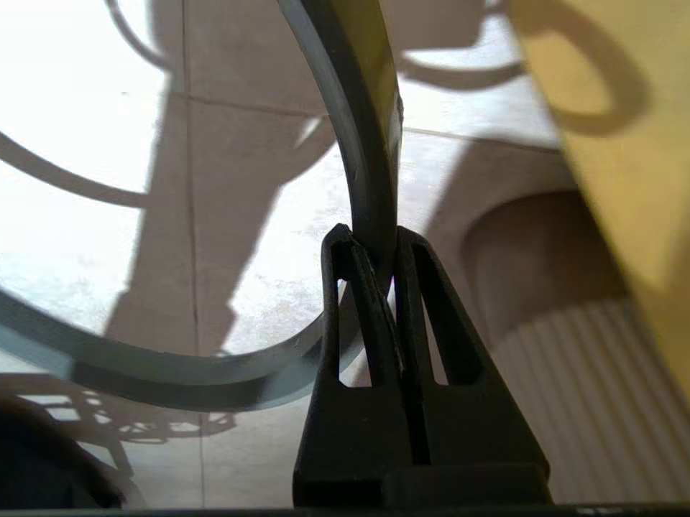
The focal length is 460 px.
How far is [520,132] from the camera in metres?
0.309

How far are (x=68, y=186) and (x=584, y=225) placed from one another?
343 mm

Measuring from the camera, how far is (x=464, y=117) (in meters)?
0.297

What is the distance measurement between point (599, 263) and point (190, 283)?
0.308 meters

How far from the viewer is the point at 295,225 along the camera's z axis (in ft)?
1.166

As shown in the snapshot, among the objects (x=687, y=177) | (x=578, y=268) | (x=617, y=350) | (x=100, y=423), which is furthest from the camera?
(x=100, y=423)

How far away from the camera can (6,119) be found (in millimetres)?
265

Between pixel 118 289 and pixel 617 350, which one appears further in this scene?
pixel 118 289

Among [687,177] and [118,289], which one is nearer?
[687,177]

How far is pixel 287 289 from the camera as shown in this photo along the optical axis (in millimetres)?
412

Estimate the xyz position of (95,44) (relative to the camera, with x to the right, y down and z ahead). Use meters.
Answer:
(-0.130, -0.111, 0.240)

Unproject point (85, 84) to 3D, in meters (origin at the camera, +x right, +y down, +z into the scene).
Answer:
(-0.143, -0.096, 0.255)

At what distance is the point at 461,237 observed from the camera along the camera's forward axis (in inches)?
14.79

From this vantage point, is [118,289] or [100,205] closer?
[100,205]

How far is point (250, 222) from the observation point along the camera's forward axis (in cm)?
34.8

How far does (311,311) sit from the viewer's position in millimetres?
444

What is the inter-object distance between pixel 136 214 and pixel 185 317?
0.129m

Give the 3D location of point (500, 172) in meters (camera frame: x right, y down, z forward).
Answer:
(0.112, -0.062, 0.334)

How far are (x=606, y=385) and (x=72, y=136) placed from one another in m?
0.333

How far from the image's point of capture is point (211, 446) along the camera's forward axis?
25.84 inches

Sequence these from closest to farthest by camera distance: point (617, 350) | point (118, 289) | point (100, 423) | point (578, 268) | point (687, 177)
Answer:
point (687, 177), point (617, 350), point (578, 268), point (118, 289), point (100, 423)

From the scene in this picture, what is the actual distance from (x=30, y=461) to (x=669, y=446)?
0.639 meters

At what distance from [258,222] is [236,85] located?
0.361 feet
